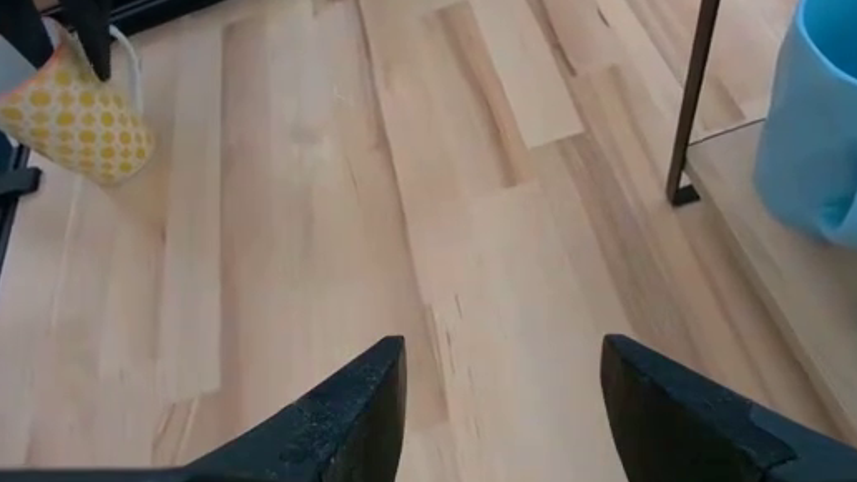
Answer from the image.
Question: Turned upside down by a half turn, would the image show the handle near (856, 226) in its right half?
(A) no
(B) yes
Answer: A

Question: To find the handle in the image after spotting the yellow-dotted mug, should I look right or left?
(A) left
(B) right
Answer: B

Question: If the handle and the yellow-dotted mug were lined up directly in front of the lens without changing how far each is from it, which would be at least partly hidden, the yellow-dotted mug or the handle?
(A) the yellow-dotted mug
(B) the handle
Answer: A

Question: If a portrait-mode effect kept the foreground crisp and blurred the background, which of the handle or the yellow-dotted mug would end up sharper?
(A) the handle
(B) the yellow-dotted mug
Answer: A

